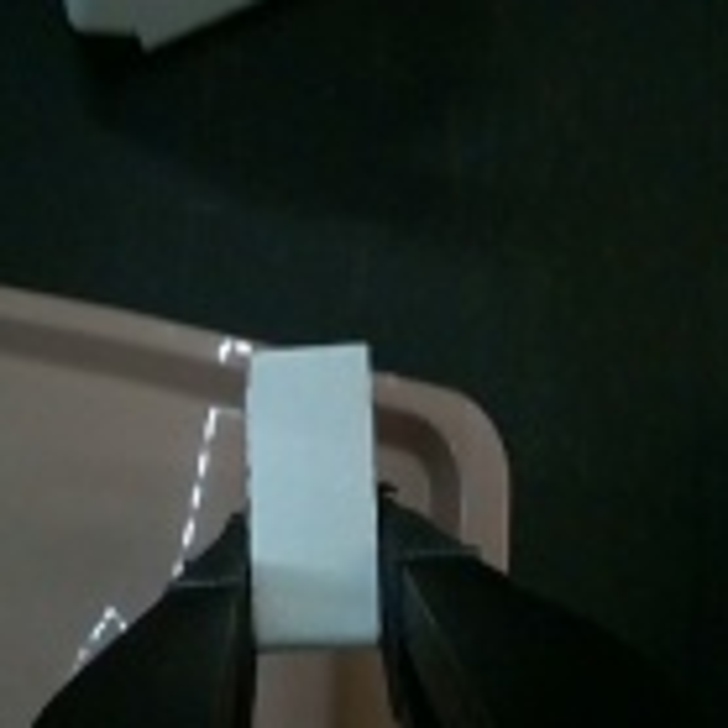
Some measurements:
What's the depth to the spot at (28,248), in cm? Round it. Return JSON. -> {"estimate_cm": 23}
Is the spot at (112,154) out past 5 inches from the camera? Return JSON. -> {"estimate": true}
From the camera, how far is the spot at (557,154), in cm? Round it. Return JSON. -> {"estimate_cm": 23}
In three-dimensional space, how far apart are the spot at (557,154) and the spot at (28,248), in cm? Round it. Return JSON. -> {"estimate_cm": 15}
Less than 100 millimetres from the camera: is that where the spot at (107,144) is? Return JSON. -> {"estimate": false}
